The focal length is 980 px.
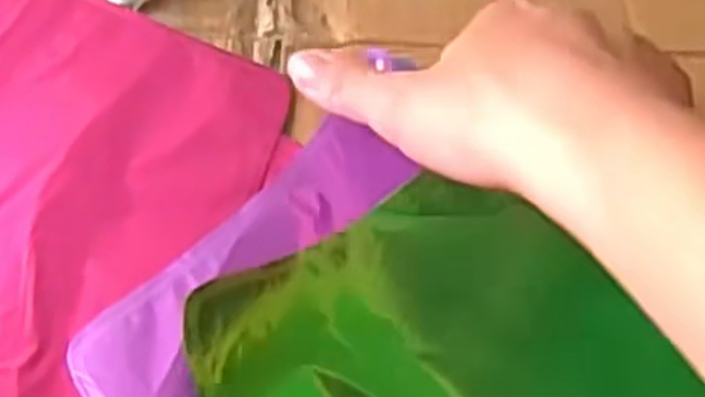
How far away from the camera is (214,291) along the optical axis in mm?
330

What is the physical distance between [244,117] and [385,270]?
8.2 cm

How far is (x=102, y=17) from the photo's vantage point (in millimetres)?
405

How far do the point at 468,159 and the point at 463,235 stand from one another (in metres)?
0.078

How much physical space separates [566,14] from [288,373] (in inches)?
5.83

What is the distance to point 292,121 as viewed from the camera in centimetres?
38.7

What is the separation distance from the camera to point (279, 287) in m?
0.344

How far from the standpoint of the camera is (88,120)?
37.6 centimetres

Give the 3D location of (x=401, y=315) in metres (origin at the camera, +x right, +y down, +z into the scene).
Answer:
(0.017, 0.041, 0.355)

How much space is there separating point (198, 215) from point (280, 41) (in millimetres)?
93

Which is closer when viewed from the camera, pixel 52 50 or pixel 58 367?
pixel 58 367

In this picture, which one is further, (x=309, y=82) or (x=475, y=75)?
(x=309, y=82)

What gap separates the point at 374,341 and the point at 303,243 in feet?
0.143

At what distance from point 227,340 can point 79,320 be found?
52mm

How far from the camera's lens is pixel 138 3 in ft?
1.359

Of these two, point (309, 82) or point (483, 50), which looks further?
point (309, 82)

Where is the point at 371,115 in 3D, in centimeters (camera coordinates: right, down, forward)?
(0.6, -2.8, 33.0)

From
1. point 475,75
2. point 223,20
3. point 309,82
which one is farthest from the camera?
point 223,20

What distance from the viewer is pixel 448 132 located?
304mm

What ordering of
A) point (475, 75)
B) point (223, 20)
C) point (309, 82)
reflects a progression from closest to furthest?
point (475, 75), point (309, 82), point (223, 20)

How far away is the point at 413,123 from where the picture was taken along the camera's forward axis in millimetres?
313

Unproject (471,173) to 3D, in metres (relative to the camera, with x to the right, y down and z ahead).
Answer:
(0.035, -0.008, 0.301)

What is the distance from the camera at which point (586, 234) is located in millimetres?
271
